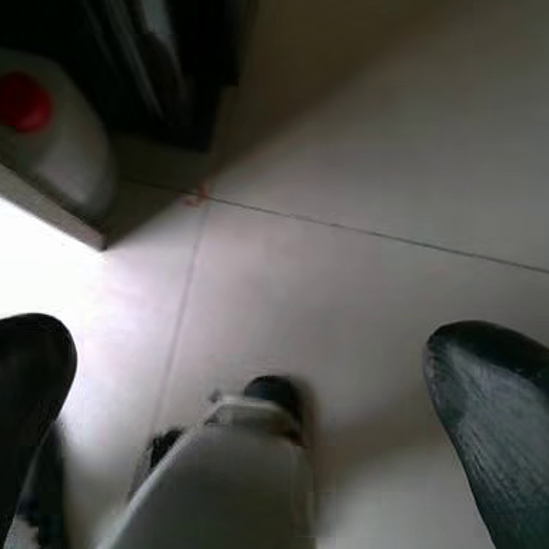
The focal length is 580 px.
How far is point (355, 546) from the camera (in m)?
0.61
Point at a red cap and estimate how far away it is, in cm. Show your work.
Location: (19, 100)
Endpoints: (2, 122), (39, 85)
Apparent span = √((39 − 2)² + (122 − 85)²) = 52 px
Physical span ≈ 4.1 cm
Depth = focal length × physical span / apparent span = 580 × 4.1 / 52 = 45.7 cm
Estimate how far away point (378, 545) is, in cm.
61.1
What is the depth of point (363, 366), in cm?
63.6
